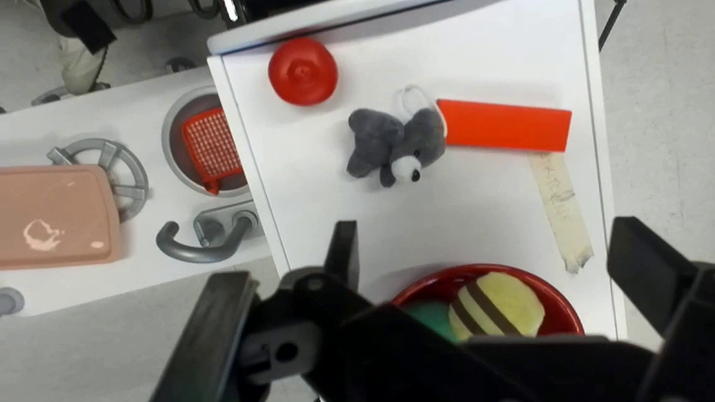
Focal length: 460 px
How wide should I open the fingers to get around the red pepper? 3.8 centimeters.
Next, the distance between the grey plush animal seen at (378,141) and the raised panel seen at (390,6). 8.0 centimeters.
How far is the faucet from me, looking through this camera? 56.0 centimeters.
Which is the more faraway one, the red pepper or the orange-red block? The orange-red block.
